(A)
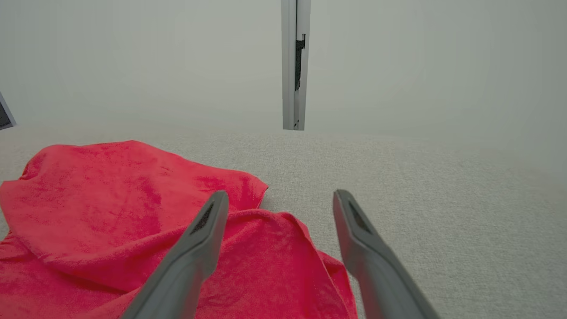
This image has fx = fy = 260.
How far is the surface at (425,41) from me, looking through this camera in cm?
About 52 cm
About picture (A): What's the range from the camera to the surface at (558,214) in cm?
About 28 cm
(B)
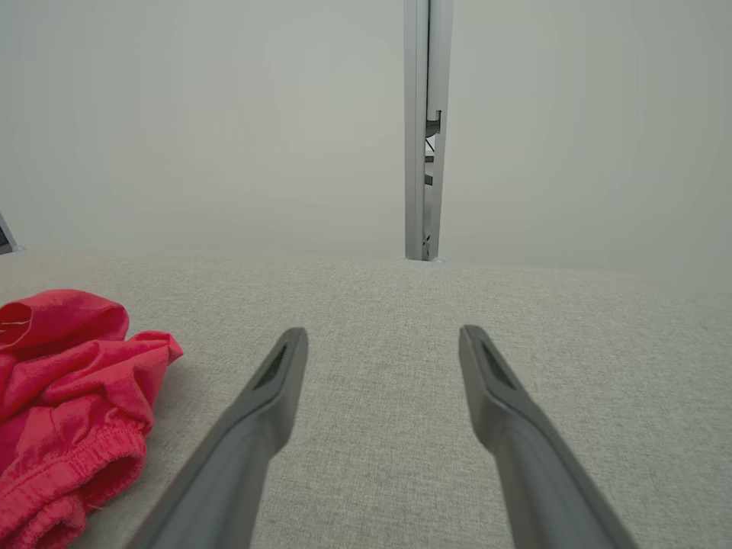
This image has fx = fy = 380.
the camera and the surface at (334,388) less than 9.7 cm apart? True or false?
False
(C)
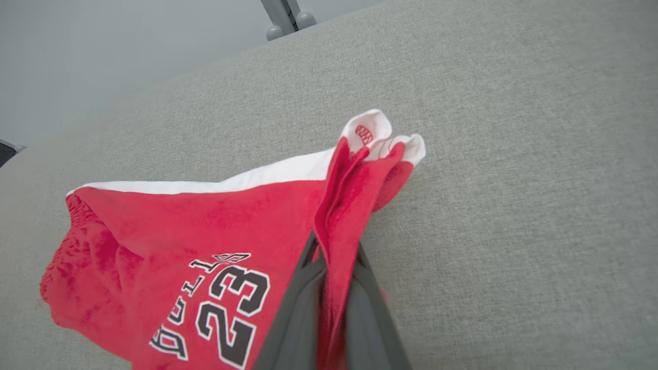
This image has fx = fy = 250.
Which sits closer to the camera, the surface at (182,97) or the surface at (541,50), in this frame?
The surface at (541,50)
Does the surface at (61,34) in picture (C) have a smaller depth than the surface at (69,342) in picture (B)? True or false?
False
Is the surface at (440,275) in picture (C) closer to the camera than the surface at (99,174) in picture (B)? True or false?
True
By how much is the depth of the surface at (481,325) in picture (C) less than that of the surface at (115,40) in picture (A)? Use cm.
45 cm
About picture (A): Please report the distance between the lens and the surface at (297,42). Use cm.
About 55 cm
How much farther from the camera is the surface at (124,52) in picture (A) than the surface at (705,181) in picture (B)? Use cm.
12 cm
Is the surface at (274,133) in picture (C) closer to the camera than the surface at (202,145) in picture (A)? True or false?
True
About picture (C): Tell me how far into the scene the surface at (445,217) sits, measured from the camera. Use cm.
About 15 cm
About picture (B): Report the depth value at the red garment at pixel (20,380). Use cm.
About 18 cm
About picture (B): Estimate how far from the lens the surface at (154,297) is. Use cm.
About 35 cm
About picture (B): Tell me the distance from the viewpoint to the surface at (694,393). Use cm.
About 23 cm
